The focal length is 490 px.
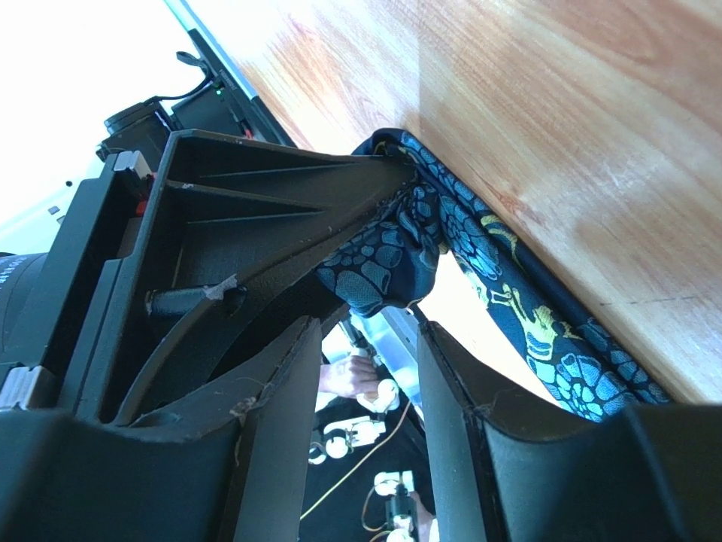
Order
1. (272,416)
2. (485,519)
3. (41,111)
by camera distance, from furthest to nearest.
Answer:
1. (41,111)
2. (272,416)
3. (485,519)

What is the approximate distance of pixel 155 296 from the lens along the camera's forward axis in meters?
0.124

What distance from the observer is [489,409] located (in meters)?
0.077

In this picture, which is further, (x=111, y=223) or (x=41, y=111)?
(x=41, y=111)

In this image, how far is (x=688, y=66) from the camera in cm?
6.3

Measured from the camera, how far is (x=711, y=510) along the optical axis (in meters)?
0.029

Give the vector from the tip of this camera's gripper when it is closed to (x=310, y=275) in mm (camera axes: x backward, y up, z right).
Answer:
(-23, 15, -20)

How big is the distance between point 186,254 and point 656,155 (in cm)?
12.1

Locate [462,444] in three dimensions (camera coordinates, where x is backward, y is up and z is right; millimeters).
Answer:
(-74, -27, 16)

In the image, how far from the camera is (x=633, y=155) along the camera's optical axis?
0.081 meters

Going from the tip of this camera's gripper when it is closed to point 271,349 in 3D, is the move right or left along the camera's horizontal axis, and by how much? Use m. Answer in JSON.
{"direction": "left", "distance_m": 0.023}

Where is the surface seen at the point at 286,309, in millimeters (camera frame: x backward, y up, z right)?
(-168, -13, -26)

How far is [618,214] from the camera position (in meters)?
0.093

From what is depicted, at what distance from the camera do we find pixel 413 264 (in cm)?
16.9

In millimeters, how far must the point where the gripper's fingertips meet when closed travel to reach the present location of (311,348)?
25

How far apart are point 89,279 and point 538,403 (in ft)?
0.365

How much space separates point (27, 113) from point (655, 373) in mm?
935

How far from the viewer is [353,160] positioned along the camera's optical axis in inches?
6.51

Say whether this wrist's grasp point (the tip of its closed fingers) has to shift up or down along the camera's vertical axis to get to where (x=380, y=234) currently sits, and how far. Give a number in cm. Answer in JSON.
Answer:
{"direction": "up", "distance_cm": 2.9}

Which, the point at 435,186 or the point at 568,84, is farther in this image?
the point at 435,186

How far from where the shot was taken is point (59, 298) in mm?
116

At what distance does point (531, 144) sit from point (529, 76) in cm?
1.7

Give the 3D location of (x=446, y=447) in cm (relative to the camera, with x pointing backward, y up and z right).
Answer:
(-8.9, -3.3, 1.6)

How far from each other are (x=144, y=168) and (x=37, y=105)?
0.799 metres

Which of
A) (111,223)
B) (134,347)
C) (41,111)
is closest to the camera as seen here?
(134,347)

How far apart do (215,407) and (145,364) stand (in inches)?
1.38

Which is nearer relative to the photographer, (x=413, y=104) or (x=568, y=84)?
(x=568, y=84)
